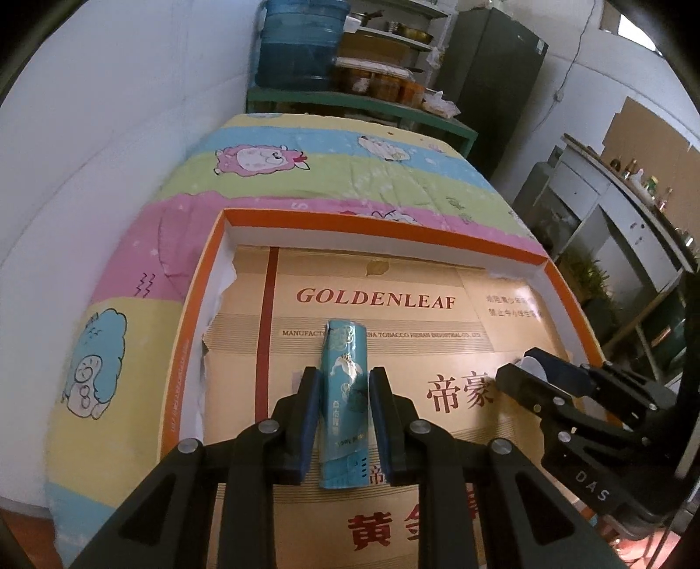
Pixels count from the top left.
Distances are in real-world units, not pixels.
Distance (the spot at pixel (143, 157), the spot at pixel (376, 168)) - 27.9 centimetres
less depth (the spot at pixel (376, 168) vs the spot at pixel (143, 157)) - the spot at pixel (143, 157)
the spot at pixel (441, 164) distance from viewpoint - 39.1 centimetres
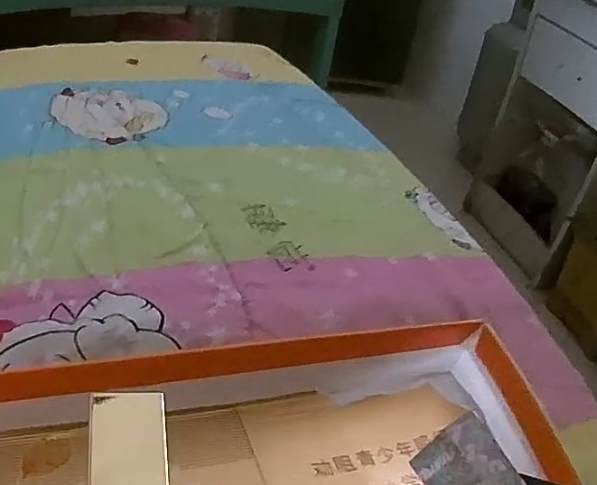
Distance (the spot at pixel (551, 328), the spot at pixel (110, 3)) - 112.9 centimetres
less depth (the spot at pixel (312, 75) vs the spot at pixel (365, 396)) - the spot at pixel (365, 396)
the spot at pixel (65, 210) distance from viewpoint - 27.9 centimetres
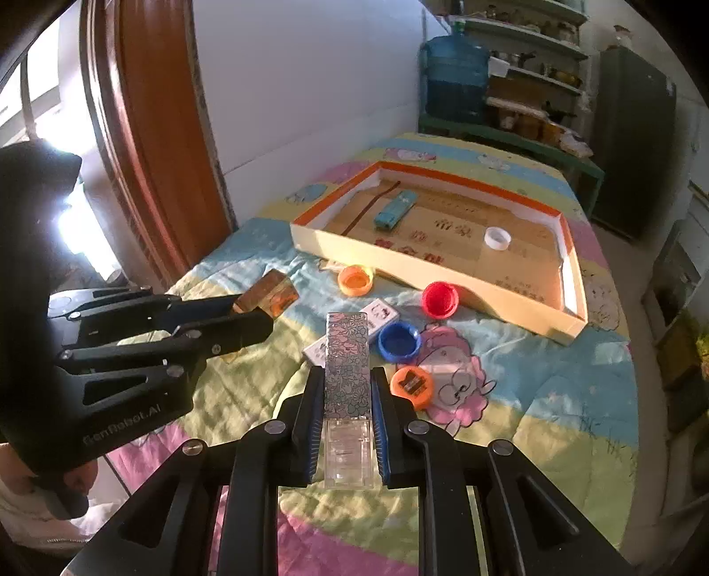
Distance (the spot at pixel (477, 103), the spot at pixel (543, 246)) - 91.8 centimetres
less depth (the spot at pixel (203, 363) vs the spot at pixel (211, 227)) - the spot at pixel (203, 363)
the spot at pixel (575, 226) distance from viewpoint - 32.7 centimetres
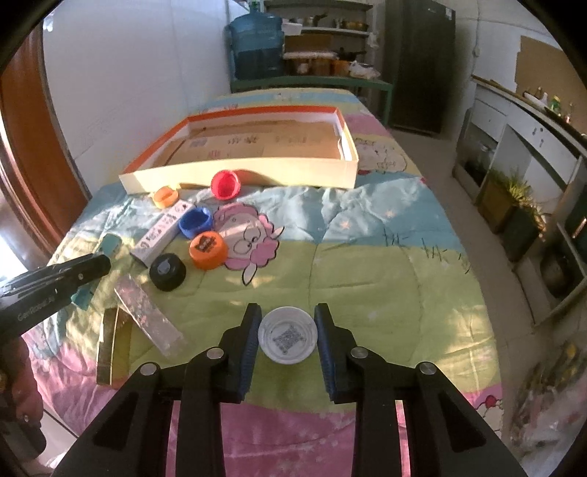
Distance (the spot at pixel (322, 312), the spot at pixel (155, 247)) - 15.3 centimetres
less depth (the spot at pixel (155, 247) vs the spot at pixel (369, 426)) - the spot at pixel (369, 426)
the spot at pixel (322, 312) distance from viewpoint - 10.6 centimetres
